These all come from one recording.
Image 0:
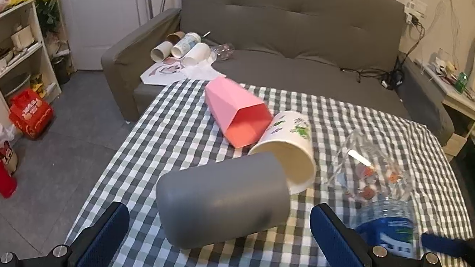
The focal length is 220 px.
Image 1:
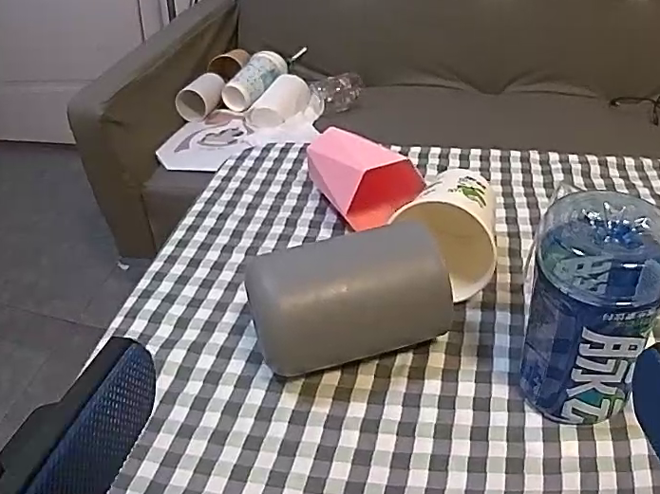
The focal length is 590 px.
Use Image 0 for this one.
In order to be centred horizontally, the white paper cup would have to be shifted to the right.
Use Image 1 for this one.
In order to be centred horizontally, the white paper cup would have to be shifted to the left.
